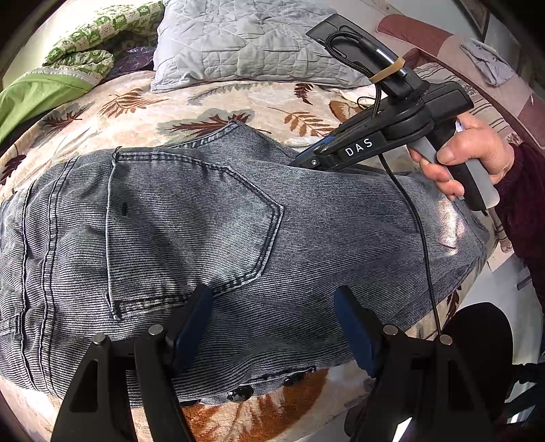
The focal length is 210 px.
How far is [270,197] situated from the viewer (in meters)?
0.160

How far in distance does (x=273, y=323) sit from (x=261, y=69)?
50.6 cm

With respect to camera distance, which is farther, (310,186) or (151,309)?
(310,186)

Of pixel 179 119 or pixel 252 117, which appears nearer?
pixel 179 119

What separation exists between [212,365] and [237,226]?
0.093 meters

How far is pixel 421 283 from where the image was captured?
15.6 centimetres

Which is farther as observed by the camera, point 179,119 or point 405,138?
point 179,119

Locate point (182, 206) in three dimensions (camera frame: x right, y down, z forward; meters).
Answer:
(-0.058, -0.018, 0.126)

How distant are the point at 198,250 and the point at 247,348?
0.208 feet

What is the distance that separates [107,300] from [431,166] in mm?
241

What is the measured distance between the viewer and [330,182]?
173mm

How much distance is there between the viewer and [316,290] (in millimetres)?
132

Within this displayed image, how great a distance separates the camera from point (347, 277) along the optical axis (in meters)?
0.142

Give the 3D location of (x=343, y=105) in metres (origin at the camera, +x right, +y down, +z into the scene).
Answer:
(0.178, -0.321, 0.427)

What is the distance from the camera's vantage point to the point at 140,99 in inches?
11.36

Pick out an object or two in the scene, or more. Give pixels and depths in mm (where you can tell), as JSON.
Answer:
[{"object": "quilted grey pillow", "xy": [245, 41]}, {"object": "grey jeans", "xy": [211, 231], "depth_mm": 133}]

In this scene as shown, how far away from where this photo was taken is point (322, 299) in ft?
0.427

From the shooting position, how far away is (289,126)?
29.0cm
